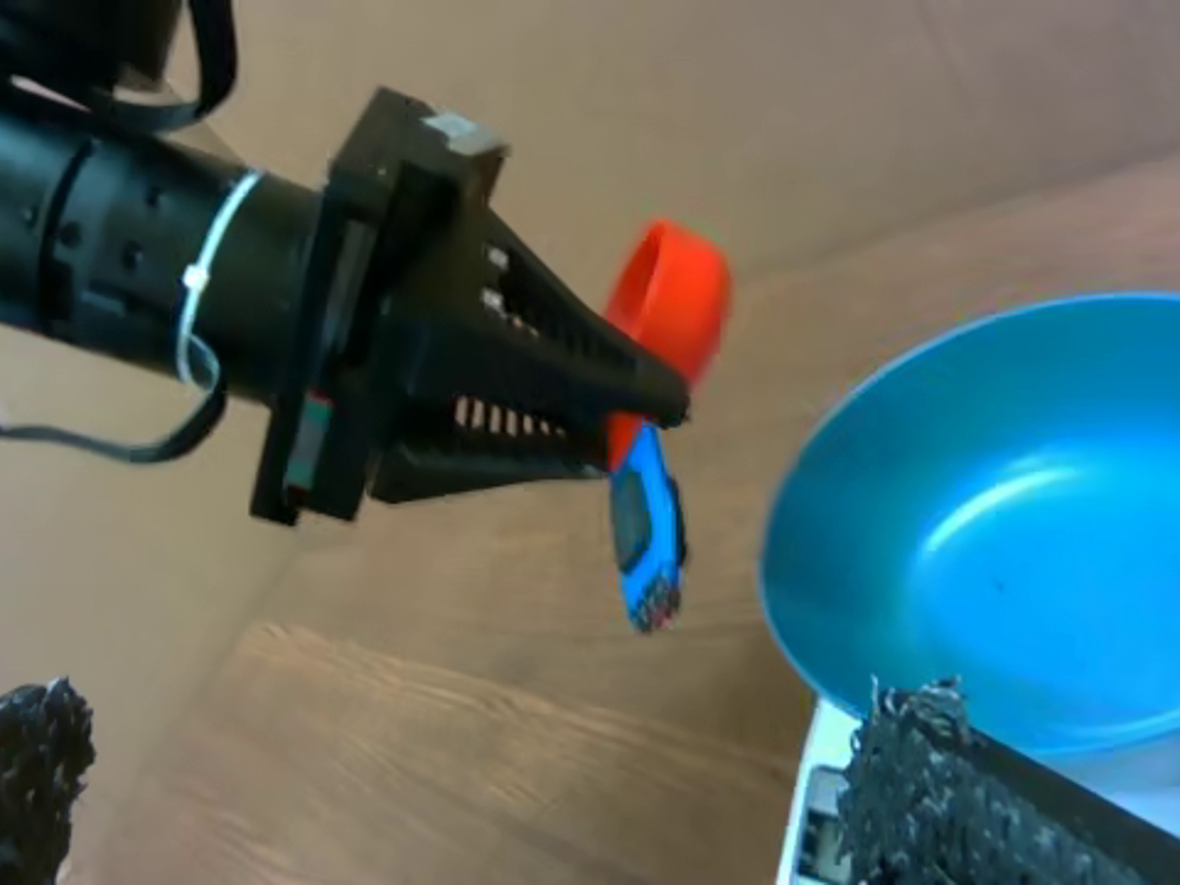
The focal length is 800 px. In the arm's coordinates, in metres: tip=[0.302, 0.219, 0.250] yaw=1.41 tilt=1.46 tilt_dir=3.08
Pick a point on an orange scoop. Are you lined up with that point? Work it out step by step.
Orange scoop: at (667, 308)
Going straight down, the gripper lands: below the image
Offset right in the image ≈ 0.032 m
Offset up in the image ≈ 0.152 m
Image right, in the arm's axes = (cos(yaw), sin(yaw)) = (cos(1.41), sin(1.41)) = (0.160, 0.987)
Image up, in the arm's axes = (-sin(yaw), cos(yaw)) = (-0.987, 0.160)
Move = offset right × image right + offset up × image up = 0.032 × (0.160, 0.987) + 0.152 × (-0.987, 0.160) = (-0.145, 0.056) m
New position = tip + move = (0.302, 0.219) + (-0.145, 0.056) = (0.157, 0.275) m
Length of the move = √((-0.145)² + 0.056²) = 0.155 m
Lined up (within 0.02 m)? 0.155 ≥ 0.02, so no
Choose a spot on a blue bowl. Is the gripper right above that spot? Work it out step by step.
Blue bowl: at (1016, 544)
Going straight down, the gripper lands: below the image
Offset right in the image ≈ 0.076 m
Offset up in the image ≈ 0.167 m
Image right, in the arm's axes = (cos(yaw), sin(yaw)) = (cos(1.41), sin(1.41)) = (0.160, 0.987)
Image up, in the arm's axes = (-sin(yaw), cos(yaw)) = (-0.987, 0.160)
Move = offset right × image right + offset up × image up = 0.076 × (0.160, 0.987) + 0.167 × (-0.987, 0.160) = (-0.153, 0.102) m
New position = tip + move = (0.302, 0.219) + (-0.153, 0.102) = (0.149, 0.321) m
Length of the move = √((-0.153)² + 0.102²) = 0.184 m
Lined up (within 0.02 m)? 0.184 ≥ 0.02, so no
